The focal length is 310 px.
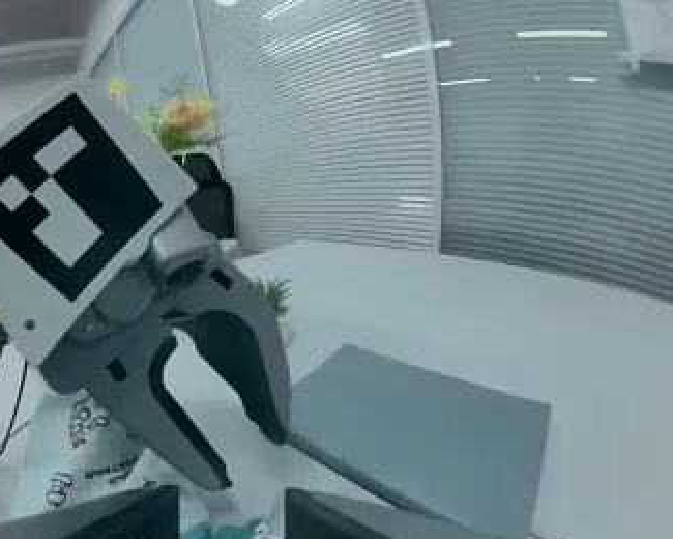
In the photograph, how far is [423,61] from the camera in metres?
0.892

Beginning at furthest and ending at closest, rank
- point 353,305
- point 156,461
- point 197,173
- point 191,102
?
1. point 197,173
2. point 353,305
3. point 191,102
4. point 156,461

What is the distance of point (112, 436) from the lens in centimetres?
16.3

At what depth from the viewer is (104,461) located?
149 millimetres

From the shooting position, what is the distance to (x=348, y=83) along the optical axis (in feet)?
3.395

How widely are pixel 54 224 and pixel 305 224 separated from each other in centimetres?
124.9

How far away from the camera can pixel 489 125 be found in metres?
0.863

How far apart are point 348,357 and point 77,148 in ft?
0.983

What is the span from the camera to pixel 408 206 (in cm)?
104.9

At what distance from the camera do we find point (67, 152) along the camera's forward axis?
0.244ft

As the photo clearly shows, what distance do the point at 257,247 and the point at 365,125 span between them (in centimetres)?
76.2

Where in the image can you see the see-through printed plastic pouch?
(59,461)

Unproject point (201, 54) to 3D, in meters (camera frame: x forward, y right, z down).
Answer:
(1.350, -0.580, -1.092)

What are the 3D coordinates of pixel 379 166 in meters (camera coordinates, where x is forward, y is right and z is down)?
(1.069, 0.149, -0.336)

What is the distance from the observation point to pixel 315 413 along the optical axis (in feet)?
0.793

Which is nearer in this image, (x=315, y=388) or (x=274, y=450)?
(x=274, y=450)

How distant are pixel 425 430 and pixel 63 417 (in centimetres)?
28.1

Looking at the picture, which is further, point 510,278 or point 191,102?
point 510,278
